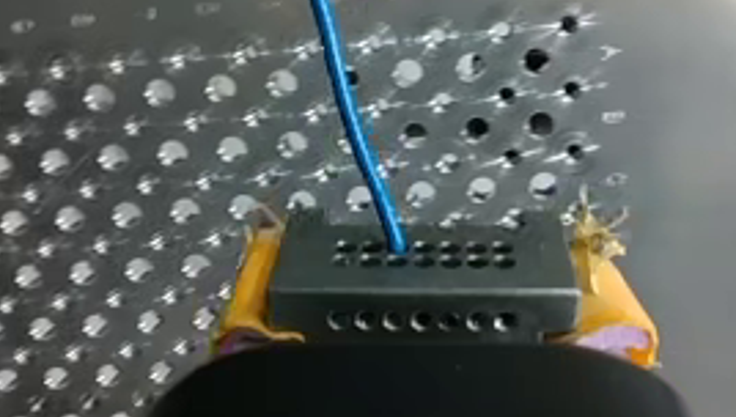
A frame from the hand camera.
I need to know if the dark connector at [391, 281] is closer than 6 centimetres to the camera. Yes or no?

no

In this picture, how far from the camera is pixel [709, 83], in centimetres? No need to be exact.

Around 27 centimetres.

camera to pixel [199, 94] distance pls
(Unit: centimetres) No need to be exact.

It's roughly 27 centimetres from the lens.

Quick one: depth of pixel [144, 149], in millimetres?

281 millimetres, roughly.

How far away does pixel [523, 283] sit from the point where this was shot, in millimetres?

The camera is 111 millimetres from pixel [523, 283].

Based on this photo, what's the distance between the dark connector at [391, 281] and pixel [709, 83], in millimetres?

Close to 195 millimetres.

